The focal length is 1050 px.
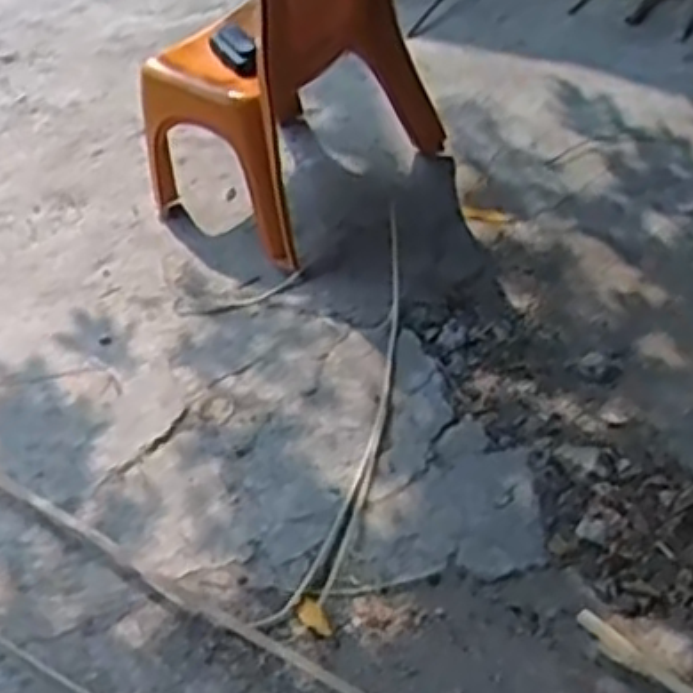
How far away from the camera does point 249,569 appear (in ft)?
3.576

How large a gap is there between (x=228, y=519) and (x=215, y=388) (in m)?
0.230

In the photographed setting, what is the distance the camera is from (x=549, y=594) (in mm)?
1061

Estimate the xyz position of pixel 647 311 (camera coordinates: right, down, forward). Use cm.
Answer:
(42.0, -4.8, 146.5)

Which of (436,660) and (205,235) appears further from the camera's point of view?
(205,235)

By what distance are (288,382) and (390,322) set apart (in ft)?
0.516

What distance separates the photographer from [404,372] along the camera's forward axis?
1.291 m

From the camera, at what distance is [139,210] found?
5.534ft

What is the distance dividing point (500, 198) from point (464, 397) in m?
0.474

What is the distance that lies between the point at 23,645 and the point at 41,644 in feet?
0.058

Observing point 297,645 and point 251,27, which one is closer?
point 297,645

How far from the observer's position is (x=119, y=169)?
1787mm

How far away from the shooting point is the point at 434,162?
1.741 metres

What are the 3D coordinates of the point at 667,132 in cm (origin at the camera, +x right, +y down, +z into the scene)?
(58.3, -38.9, 191.2)

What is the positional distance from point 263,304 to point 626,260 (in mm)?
550

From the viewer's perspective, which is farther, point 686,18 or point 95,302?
point 686,18

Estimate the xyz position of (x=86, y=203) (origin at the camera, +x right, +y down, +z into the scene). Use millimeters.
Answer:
(-424, -233, 1729)

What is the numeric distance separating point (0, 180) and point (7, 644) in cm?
99.9

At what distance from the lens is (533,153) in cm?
177.9

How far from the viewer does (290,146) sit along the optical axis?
1827mm

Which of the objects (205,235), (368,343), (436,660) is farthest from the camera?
(205,235)

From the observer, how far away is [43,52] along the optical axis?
2294 mm

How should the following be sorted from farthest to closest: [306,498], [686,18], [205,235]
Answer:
[686,18] > [205,235] > [306,498]
